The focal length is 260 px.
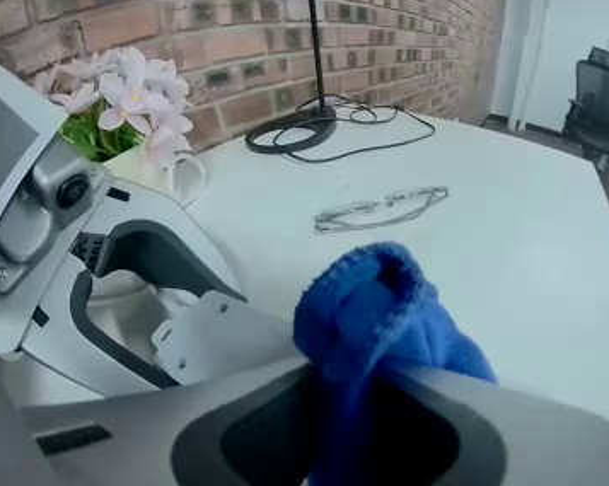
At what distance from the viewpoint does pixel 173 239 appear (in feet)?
0.489

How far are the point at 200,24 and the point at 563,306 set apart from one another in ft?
1.888

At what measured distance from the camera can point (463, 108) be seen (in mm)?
1543

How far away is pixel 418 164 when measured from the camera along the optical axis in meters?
0.317

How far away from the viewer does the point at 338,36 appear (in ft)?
1.719

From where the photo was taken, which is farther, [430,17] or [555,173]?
[430,17]

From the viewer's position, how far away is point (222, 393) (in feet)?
0.246

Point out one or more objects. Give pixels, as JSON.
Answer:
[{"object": "bunched blue cloth", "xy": [365, 312]}]

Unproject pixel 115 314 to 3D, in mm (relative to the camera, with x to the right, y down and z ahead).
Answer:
(-158, 60, 192)

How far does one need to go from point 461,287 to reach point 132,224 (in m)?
0.220

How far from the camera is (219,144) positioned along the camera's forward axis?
457 millimetres

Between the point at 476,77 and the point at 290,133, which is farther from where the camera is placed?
the point at 476,77

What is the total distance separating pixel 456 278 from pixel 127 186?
23.1 cm

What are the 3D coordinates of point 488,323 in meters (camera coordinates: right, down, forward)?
(0.122, 0.057, 0.143)

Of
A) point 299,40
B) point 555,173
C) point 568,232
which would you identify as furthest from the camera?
point 299,40

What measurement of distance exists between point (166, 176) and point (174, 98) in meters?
0.097

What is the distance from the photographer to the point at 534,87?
6.261 feet

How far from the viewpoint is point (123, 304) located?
7.71 inches
